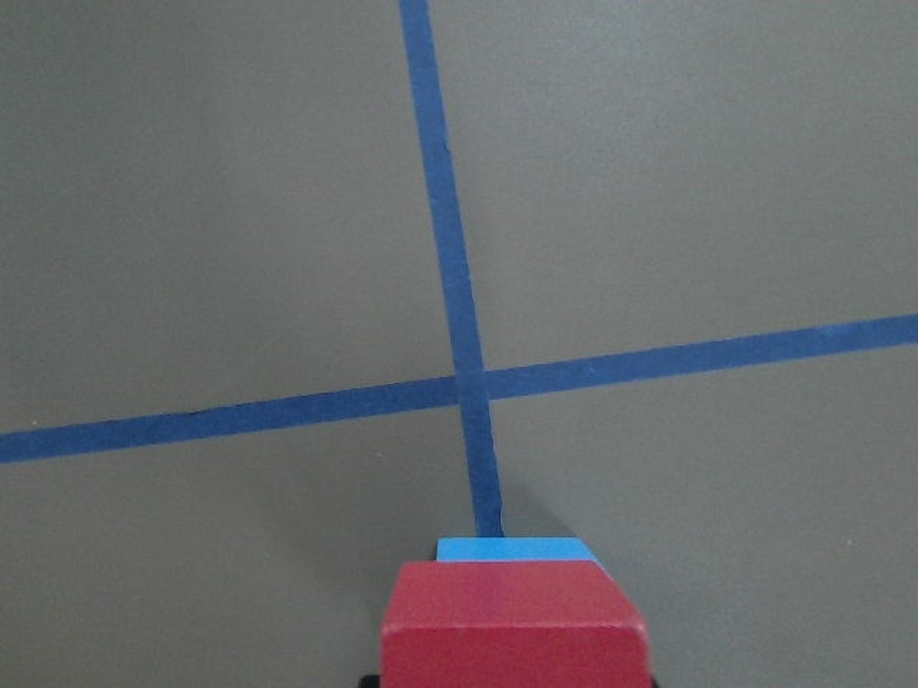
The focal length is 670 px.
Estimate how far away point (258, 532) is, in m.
0.225
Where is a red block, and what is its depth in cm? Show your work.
Location: (476, 624)
Opposite edges: (383, 624), (643, 624)
Apparent span = 643 − 383 = 260 px
True span ≈ 5.2 cm
Distance = focal length × true span / apparent span = 670 × 5.2 / 260 = 13.4 cm
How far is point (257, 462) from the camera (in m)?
0.226
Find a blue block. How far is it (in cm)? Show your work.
Location: (453, 548)
Opposite edges: (438, 549), (590, 550)
Apparent span = √((590 − 438)² + (550 − 549)²) = 152 px
True span ≈ 4.9 cm
Distance = focal length × true span / apparent span = 670 × 4.9 / 152 = 21.6 cm
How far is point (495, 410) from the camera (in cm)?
22.7
